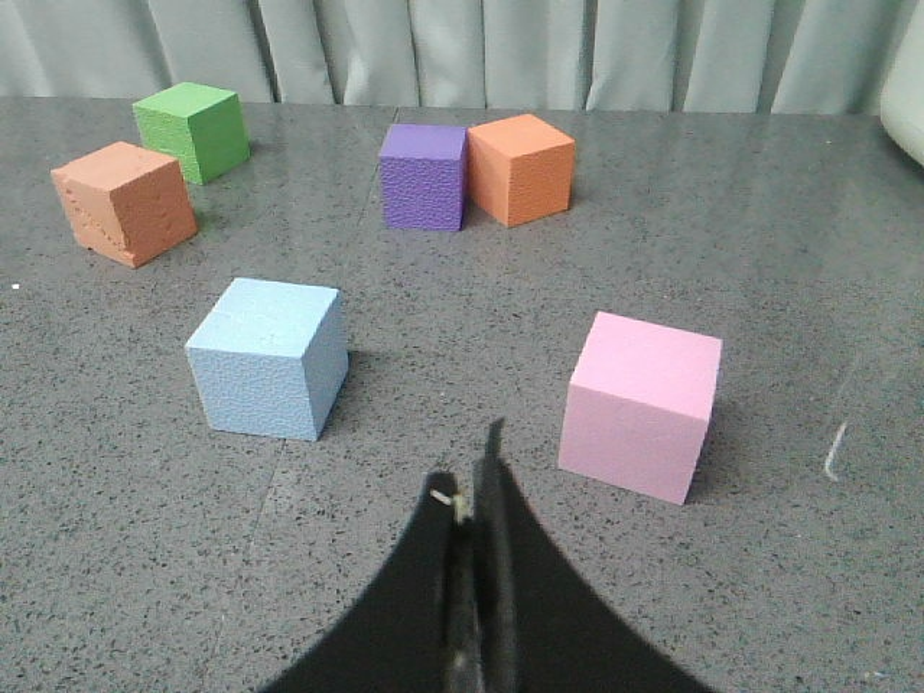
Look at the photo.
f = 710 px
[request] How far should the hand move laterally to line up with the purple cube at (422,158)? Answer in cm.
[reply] 3.2 cm to the left
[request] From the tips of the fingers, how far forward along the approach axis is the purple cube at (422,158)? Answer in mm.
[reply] 426 mm
